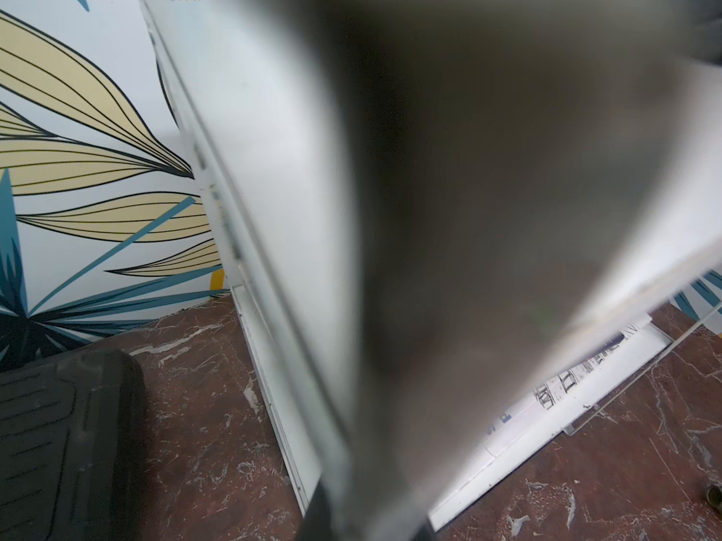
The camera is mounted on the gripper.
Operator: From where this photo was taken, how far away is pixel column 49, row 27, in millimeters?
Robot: About 264 millimeters.
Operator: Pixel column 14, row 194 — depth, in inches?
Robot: About 12.2 inches.
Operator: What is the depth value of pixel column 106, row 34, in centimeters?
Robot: About 28.4 centimeters.
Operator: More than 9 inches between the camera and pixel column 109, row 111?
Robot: Yes.
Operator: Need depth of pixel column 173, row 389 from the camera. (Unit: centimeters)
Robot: About 38.2 centimeters.
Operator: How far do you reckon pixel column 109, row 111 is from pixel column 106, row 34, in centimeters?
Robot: About 6.0 centimeters.
